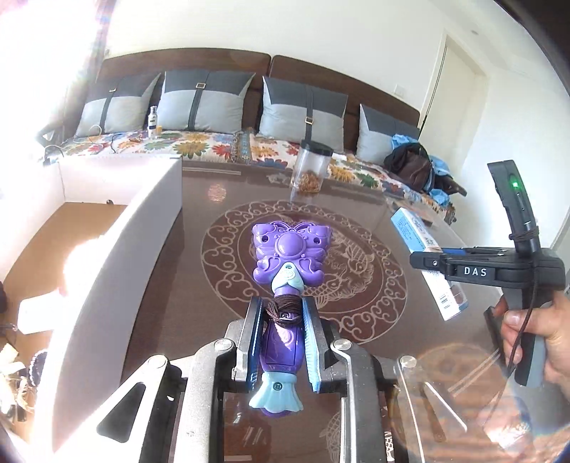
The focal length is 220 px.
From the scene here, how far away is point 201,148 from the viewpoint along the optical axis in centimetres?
84.6

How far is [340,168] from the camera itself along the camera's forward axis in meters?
1.025

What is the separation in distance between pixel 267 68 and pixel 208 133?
611 millimetres

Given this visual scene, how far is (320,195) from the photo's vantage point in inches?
21.47

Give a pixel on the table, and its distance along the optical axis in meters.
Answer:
(374,321), 0.280 meters

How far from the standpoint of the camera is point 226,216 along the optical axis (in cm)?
39.0

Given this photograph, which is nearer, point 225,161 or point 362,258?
point 362,258

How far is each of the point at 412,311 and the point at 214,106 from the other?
1.293m

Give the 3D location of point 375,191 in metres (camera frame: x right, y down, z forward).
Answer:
(0.338, -0.198, 0.703)

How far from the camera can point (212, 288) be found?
10.48 inches

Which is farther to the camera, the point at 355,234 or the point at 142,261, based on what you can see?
the point at 355,234

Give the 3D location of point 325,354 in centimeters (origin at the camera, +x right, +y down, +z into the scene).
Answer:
(1.8, 4.2, 7.8)

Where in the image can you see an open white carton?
(118, 264)

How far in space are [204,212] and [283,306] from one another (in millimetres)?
319

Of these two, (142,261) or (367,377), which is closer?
(367,377)

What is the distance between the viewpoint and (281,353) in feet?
0.331

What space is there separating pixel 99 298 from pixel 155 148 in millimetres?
906

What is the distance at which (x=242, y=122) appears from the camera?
119.5 cm

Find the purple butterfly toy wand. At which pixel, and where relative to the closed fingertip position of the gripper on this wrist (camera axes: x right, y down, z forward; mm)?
[285,281], offset (4, -15, -7)

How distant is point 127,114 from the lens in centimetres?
91.9
